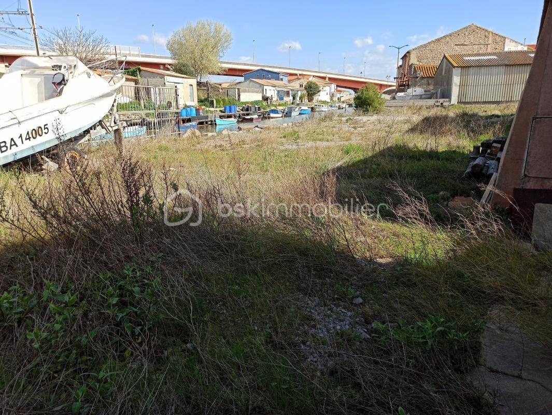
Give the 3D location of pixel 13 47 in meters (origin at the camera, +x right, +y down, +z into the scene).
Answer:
(-30.29, -18.43, 42.97)

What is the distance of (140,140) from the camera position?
14352 mm

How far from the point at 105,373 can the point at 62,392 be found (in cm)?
29

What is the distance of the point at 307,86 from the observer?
73.6 m

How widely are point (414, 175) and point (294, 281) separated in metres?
5.57

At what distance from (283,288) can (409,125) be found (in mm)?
16122

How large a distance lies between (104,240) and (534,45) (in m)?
61.3

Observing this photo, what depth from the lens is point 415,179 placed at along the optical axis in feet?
25.7

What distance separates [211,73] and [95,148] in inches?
2101

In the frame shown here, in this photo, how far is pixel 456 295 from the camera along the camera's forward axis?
11.2ft

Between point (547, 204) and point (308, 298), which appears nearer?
point (308, 298)

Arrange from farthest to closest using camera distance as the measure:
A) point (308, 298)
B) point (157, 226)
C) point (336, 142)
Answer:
point (336, 142) → point (157, 226) → point (308, 298)

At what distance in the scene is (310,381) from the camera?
245 centimetres

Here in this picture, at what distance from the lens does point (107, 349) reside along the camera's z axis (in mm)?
2768

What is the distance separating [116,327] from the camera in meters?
2.91

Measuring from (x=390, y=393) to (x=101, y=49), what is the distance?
45089mm

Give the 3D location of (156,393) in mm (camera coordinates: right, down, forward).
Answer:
(-755, 1176, 2359)

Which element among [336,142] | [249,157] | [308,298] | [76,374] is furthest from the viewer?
[336,142]

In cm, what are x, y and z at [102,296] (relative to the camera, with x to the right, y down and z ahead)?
(-147, 75, 315)

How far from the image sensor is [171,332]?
3.02m

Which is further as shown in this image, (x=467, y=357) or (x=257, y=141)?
(x=257, y=141)

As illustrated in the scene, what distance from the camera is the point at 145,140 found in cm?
1507

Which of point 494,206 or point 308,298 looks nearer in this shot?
point 308,298
